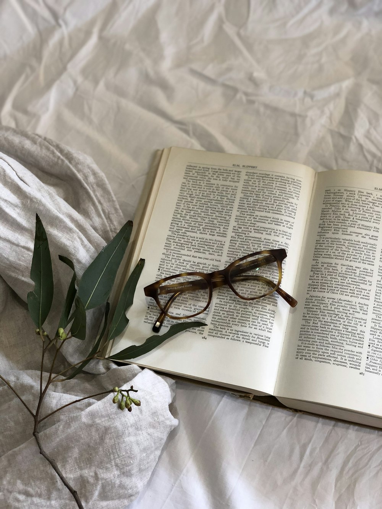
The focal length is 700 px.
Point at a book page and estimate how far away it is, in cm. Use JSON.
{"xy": [212, 240], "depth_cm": 70.1}
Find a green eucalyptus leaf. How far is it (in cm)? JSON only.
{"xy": [41, 278], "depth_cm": 60.5}
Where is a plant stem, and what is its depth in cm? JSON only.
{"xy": [75, 402], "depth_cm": 59.0}
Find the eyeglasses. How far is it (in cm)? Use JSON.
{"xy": [203, 284], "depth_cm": 67.7}
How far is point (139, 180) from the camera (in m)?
0.773
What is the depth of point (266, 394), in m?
0.651
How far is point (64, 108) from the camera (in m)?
0.810
